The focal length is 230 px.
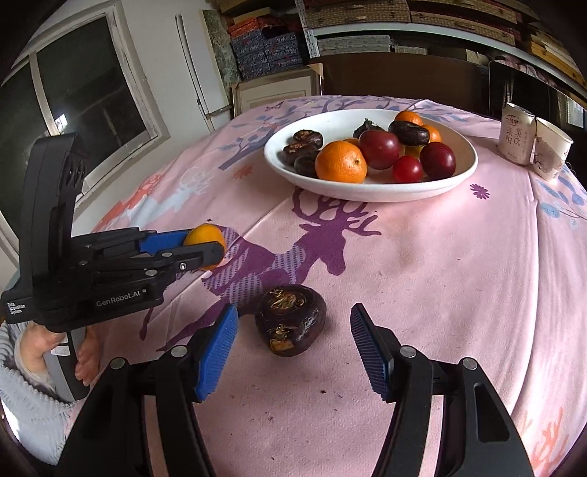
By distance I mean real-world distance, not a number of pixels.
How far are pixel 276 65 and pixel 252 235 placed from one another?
57.16 inches

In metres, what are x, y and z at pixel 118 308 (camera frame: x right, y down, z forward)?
(-0.089, 0.030, 0.086)

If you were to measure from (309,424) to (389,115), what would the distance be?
398mm

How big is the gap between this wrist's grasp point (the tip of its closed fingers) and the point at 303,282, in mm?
33

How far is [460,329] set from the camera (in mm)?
106

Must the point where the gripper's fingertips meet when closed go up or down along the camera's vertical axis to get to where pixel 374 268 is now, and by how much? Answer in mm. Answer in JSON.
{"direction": "up", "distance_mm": 24}

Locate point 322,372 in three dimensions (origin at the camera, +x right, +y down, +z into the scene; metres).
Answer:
(0.015, 0.069, 0.114)

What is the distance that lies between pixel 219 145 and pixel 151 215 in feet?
0.68

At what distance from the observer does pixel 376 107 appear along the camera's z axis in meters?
0.40

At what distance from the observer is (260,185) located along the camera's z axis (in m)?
0.26

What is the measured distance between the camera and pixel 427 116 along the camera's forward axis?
331 mm

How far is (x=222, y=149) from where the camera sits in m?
0.39

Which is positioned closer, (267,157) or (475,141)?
(267,157)

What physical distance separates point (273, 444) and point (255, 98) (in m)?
1.53

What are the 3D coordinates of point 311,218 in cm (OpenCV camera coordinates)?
(1.4, -2.9, 20.2)

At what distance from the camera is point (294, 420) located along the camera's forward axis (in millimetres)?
96

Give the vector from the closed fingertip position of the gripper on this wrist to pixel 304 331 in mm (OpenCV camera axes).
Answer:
(4, 7, -14)

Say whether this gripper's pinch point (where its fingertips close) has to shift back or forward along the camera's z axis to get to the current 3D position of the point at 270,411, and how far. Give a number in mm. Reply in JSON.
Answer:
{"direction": "back", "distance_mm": 27}

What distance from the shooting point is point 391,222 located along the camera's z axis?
17.8 cm

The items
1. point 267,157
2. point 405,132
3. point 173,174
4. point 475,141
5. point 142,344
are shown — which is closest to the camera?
point 142,344

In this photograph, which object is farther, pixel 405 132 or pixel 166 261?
pixel 405 132

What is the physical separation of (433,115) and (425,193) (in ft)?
1.11

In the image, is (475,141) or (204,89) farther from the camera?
(204,89)

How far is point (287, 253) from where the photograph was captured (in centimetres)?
18.0

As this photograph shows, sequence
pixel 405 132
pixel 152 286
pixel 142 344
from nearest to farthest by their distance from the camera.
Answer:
pixel 152 286 → pixel 142 344 → pixel 405 132

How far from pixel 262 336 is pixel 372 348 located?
2.52 inches

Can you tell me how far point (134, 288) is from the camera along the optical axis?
90mm
